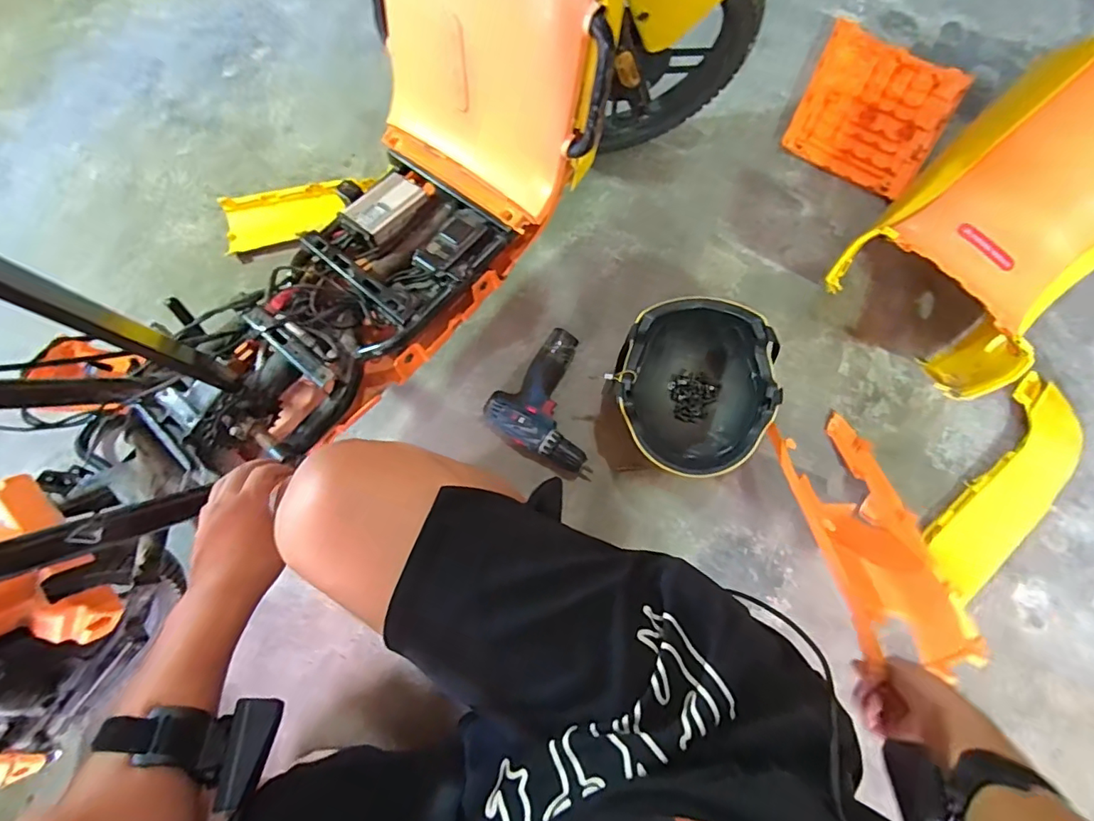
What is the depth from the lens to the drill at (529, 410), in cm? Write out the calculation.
Edge pixels: (559, 327), (560, 470)
Actual span parallel to the image plane ≈ 23.4 cm
Apparent span = √((560 - 559)² + (470 - 327)²) = 143 px
Focal length ≈ 530 px
Distance from the camera = focal length · actual span / apparent span = 530 · 23.4 / 143 = 86.7 cm
